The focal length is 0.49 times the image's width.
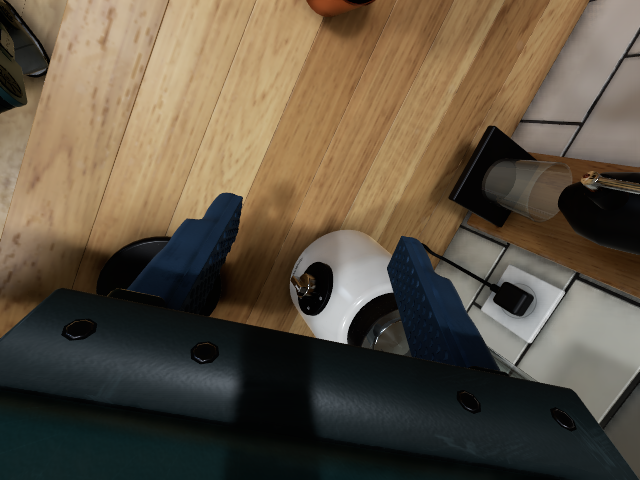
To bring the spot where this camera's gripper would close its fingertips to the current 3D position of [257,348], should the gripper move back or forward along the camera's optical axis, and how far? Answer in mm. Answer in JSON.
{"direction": "back", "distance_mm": 92}

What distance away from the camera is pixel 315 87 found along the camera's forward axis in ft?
1.387

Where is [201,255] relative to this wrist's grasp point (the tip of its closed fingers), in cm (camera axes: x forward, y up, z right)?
(-5.2, -0.7, -3.6)

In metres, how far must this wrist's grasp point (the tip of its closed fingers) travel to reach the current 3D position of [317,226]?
0.346

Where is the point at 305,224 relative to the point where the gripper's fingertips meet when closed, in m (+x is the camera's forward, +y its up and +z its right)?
(0.337, 0.021, -0.021)

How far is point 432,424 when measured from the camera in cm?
5.6

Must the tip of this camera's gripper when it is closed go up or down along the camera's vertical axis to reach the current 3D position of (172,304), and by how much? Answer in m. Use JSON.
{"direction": "down", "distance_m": 0.019}

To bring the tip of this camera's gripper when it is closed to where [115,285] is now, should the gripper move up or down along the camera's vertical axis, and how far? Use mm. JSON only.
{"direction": "down", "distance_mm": 58}

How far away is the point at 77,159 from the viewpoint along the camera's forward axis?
0.359m

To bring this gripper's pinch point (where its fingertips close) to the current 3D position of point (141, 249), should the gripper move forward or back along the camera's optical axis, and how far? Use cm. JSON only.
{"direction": "forward", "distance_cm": 24.2}

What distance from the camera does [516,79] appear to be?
53.2 centimetres

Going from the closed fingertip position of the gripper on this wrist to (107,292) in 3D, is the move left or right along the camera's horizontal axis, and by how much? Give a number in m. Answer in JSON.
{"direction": "left", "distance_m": 0.260}

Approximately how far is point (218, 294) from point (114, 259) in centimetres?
13.3

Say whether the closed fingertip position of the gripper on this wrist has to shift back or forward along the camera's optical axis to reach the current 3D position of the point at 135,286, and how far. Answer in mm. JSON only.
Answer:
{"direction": "back", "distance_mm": 71}

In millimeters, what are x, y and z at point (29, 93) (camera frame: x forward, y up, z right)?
(1002, 452, -897)

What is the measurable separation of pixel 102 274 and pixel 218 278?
0.440ft

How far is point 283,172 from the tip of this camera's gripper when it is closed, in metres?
0.313

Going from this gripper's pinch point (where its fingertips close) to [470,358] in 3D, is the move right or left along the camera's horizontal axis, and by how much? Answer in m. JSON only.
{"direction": "right", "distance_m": 0.043}

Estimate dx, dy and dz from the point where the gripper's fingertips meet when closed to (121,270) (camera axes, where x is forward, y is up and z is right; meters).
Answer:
(0.242, -0.040, -0.241)

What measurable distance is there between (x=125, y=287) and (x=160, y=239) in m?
0.075
